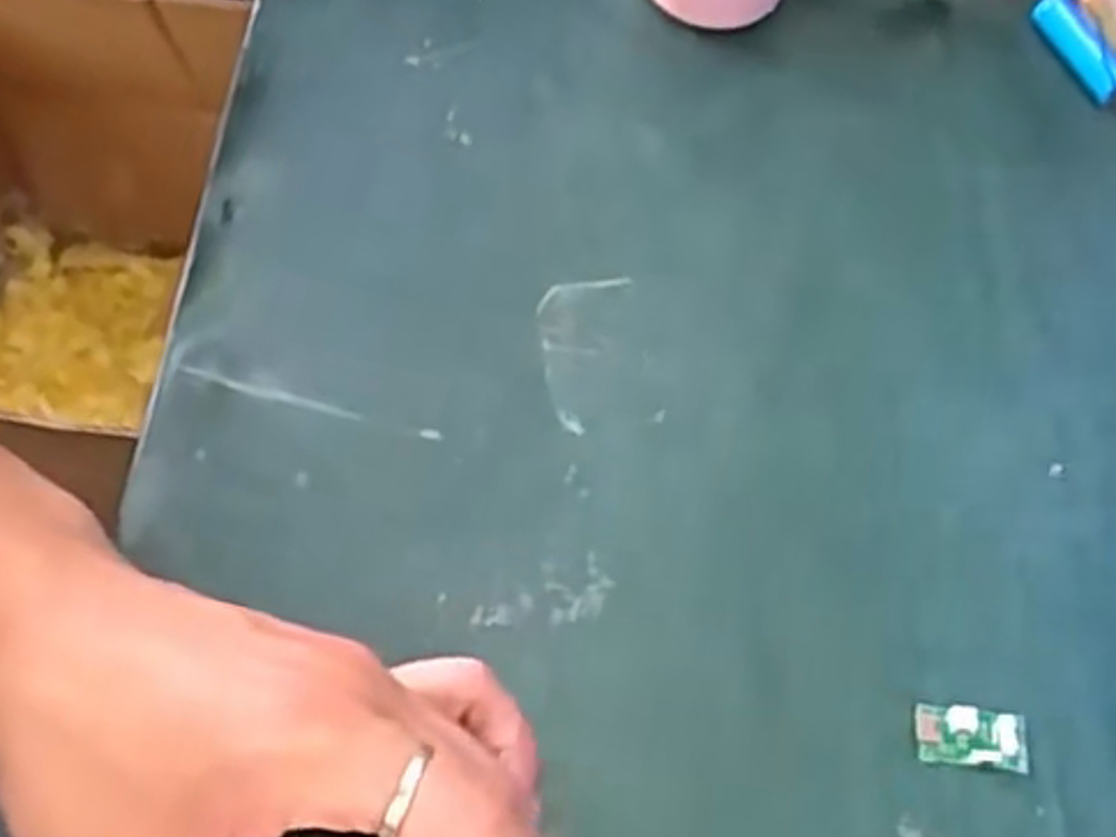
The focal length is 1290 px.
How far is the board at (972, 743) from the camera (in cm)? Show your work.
Endpoints: (913, 731), (1028, 744)
Actual size ≈ 3.1 cm
Size in pixels = √((1028 - 913)² + (744 - 731)²) = 116 px
Distance from the camera = focal length × actual size / size in pixels = 1290 × 3.1 / 116 = 34.5 cm
